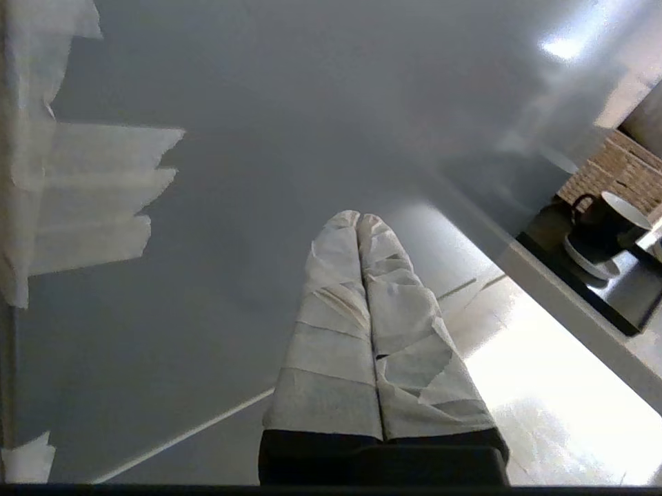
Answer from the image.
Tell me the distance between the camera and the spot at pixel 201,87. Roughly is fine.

about 155 millimeters

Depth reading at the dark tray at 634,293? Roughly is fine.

about 705 millimeters

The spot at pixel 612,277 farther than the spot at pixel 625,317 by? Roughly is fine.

about 102 millimeters

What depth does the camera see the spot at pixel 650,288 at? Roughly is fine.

about 743 millimeters

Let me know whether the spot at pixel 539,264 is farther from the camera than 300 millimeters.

yes

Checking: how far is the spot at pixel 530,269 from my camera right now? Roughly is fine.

about 662 millimeters

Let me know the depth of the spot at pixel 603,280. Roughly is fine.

about 707 millimeters

